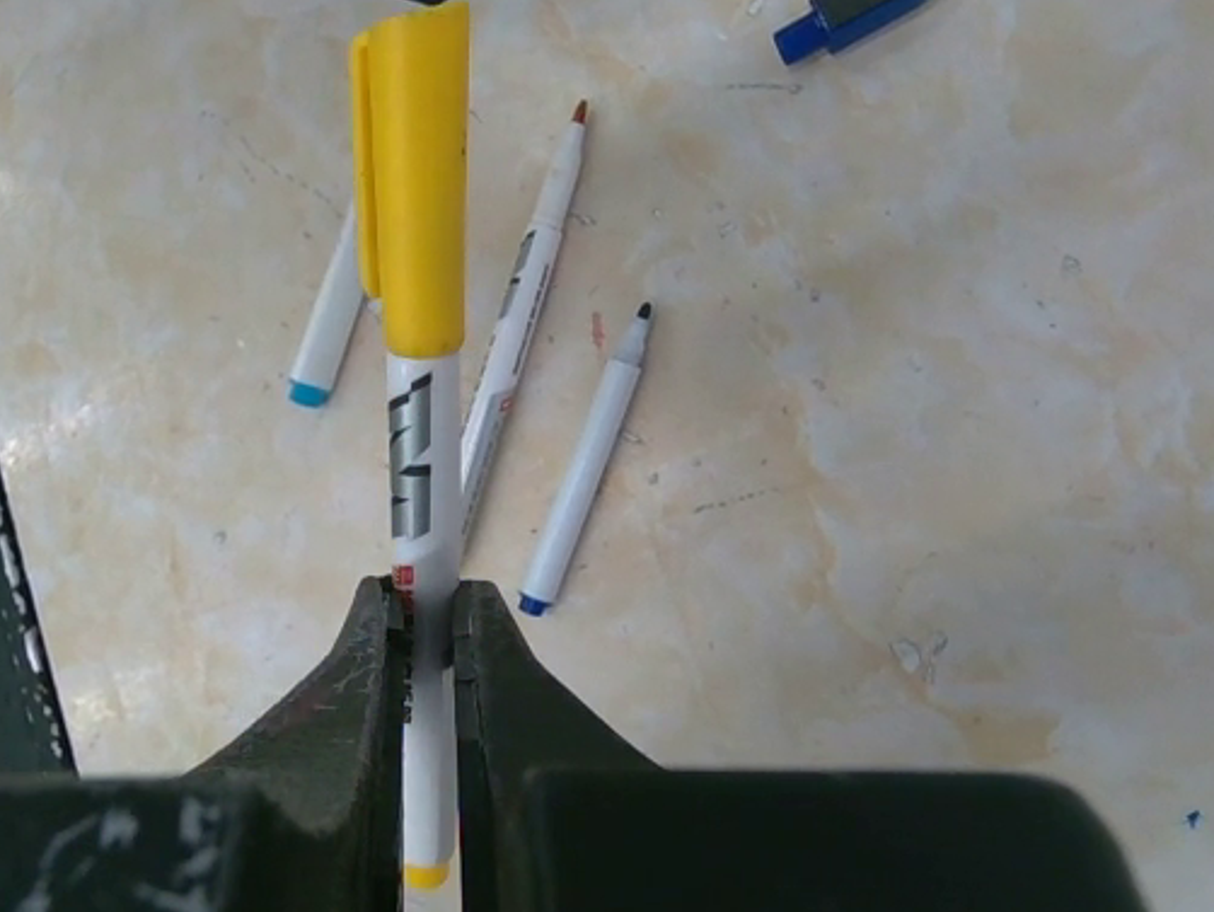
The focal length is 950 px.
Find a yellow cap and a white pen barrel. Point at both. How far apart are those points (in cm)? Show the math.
Yellow cap: at (412, 56), depth ≈ 10.6 cm
White pen barrel: at (562, 528), depth ≈ 25.1 cm
Offset in the image plane ≈ 6.9 cm
Depth offset = 25.1 − 10.6 = 14.5 cm
Straight-line distance = √(offset in the image plane² + depth offset²) = √(6.9² + 14.5²) = 16.1 cm
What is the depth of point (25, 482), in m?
0.340
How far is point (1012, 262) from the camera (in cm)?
21.8
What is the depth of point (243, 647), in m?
0.300
